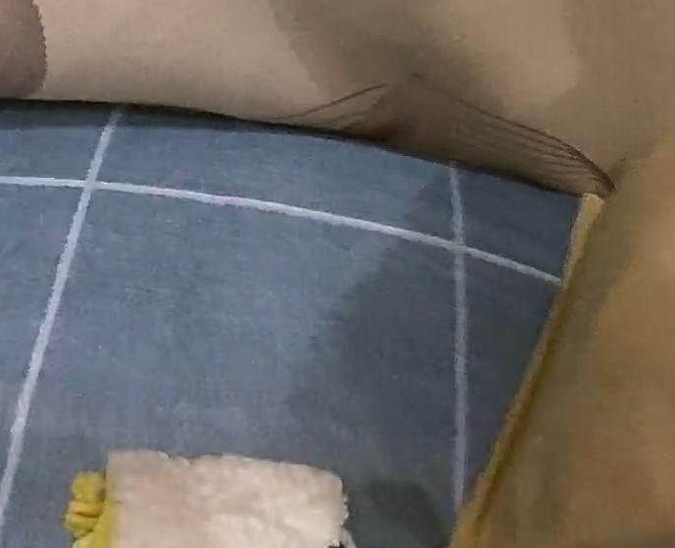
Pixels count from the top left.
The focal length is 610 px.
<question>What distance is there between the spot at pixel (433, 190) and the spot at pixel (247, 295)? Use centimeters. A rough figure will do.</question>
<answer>roughly 8 cm</answer>
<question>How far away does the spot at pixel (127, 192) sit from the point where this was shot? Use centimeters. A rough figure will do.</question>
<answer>roughly 19 cm</answer>
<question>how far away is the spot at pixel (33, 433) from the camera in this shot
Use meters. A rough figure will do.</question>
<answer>roughly 0.14 m</answer>
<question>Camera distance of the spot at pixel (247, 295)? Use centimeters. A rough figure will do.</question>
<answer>roughly 18 cm</answer>
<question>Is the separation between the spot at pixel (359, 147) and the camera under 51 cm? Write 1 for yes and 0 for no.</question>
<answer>1</answer>
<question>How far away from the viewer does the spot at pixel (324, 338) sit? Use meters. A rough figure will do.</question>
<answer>roughly 0.18 m</answer>
